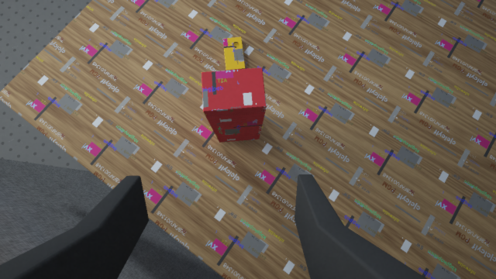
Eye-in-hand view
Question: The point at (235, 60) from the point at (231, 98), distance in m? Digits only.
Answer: 0.239

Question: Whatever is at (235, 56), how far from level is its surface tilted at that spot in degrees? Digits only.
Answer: 0

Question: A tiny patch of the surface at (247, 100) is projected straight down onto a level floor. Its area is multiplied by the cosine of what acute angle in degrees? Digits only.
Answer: 0

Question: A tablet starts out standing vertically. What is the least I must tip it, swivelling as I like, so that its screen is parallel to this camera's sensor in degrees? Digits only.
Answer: 78

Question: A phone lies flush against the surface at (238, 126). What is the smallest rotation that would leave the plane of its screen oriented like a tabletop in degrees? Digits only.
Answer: 90

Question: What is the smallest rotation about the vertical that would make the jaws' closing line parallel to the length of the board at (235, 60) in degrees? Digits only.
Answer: 84

